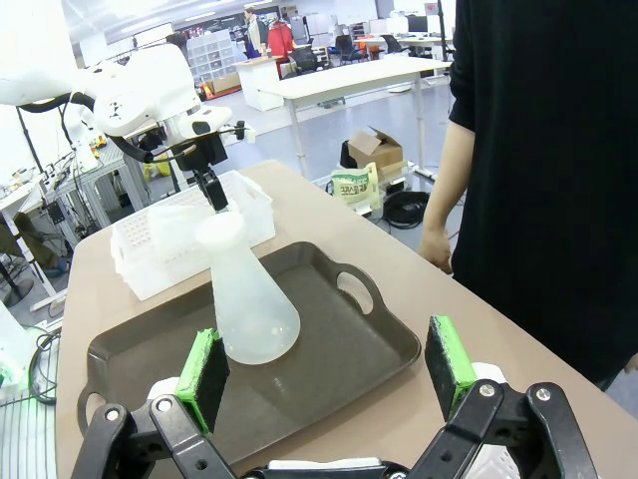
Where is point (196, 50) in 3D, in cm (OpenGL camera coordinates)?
(-221.7, 357.5, -558.4)

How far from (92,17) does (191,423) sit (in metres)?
6.382

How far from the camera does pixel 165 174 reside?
3.657 m

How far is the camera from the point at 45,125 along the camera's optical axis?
2216mm

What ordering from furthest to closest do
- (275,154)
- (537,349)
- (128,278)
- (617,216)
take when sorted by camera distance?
(275,154) → (128,278) → (537,349) → (617,216)

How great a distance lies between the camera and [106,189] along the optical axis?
2500 mm

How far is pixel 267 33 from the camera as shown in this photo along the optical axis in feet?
18.118

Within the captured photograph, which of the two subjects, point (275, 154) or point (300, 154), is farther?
point (275, 154)

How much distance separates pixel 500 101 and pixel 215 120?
41.5cm

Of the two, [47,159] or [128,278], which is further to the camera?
[47,159]

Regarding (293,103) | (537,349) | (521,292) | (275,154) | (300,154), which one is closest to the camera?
(537,349)

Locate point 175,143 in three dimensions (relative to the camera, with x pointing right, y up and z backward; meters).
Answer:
(-0.236, 0.173, -0.544)

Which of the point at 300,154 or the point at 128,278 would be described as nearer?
the point at 128,278

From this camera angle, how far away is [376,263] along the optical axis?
1.768 ft

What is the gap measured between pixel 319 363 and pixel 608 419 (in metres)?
0.340

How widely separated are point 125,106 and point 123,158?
1.871 m

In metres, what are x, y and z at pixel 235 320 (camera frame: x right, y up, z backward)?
(-0.090, -0.077, -0.376)

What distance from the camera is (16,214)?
1792 millimetres

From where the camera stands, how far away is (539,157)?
13.97 inches

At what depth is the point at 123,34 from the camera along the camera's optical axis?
16.618 ft

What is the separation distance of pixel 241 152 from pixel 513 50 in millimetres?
3752

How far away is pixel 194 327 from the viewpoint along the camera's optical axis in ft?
1.591

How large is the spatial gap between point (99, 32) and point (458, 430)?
7.235 meters
